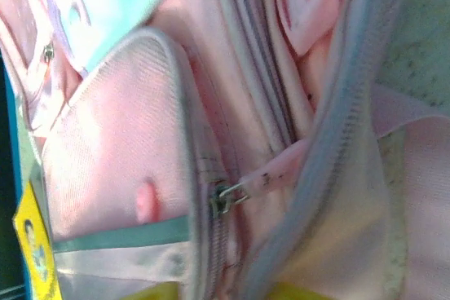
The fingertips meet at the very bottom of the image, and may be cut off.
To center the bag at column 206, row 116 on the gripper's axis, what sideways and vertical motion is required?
It's 6 mm to the left and 37 mm up in the gripper's frame.

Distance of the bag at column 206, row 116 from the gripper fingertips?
I'd put it at 72 mm.

